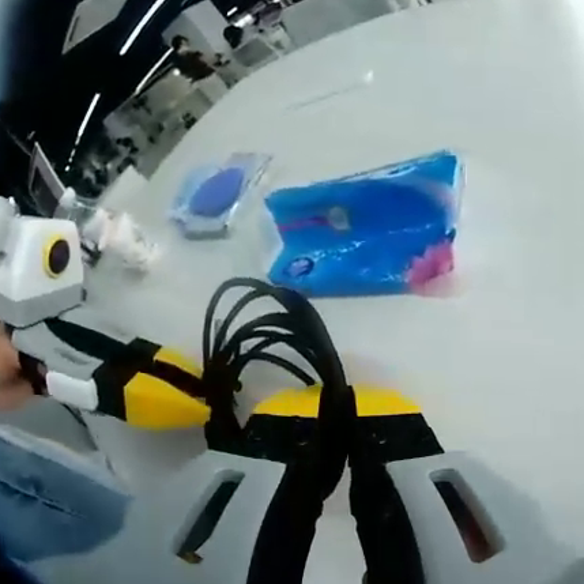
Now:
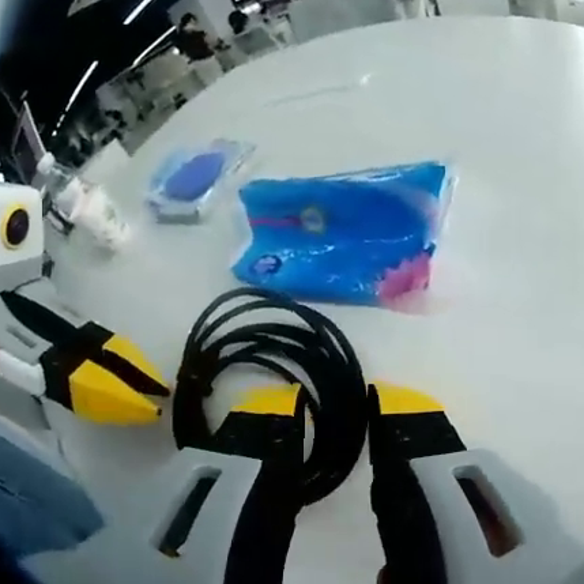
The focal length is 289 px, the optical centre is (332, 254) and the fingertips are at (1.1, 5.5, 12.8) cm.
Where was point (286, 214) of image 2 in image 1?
[314, 215]
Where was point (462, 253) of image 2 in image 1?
[481, 235]
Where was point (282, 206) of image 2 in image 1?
[309, 208]
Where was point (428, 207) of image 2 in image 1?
[444, 195]
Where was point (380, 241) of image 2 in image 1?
[403, 231]
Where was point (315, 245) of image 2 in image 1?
[343, 243]
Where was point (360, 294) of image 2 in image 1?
[390, 284]
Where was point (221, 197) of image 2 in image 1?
[247, 209]
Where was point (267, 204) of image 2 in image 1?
[294, 209]
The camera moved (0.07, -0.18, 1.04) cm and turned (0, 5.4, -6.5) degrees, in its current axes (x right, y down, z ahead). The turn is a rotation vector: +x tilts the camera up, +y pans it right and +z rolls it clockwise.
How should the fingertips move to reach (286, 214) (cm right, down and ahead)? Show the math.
Match in image 1: (314, 215)
Lens distortion: small
Corrected for the turn = (314, 215) rotated by (0, -5.4, 6.5) degrees = (291, 211)
Parallax in x = 291 - 286 = 5 px, too small to triangulate
Depth by eye: about 18.6 cm
Right of the camera = (x - centre x) * depth / focal length = (286 - 332) * 18.6 / 289 = -3.0 cm
Down from the camera = (y - centre y) * depth / focal length = (214 - 254) * 18.6 / 289 = -2.6 cm
Offset = (right, down, depth) - fingertips = (-3.0, -2.6, 18.6) - (1.1, 5.5, 12.8) = (-4.1, -8.1, 5.8) cm
Between the fingers? no
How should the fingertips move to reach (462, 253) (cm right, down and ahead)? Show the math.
Match in image 1: (481, 235)
Lens distortion: too large to triangulate
Depth by eye: about 15.0 cm
Right of the camera: about 7.3 cm
Down from the camera: about 0.0 cm
Offset = (right, down, depth) - fingertips = (7.3, 0.0, 15.0) - (1.1, 5.5, 12.8) = (6.2, -5.5, 2.2) cm
Between the fingers? no
